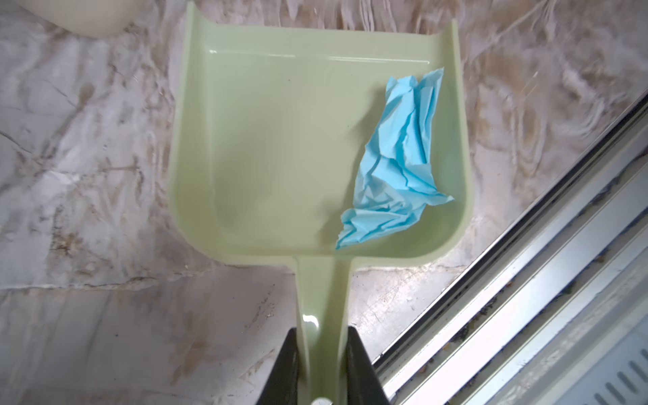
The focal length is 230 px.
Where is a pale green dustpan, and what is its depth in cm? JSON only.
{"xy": [280, 139], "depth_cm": 11.5}
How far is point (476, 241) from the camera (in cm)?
17.9
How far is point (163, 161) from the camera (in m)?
0.200
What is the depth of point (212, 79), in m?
0.115
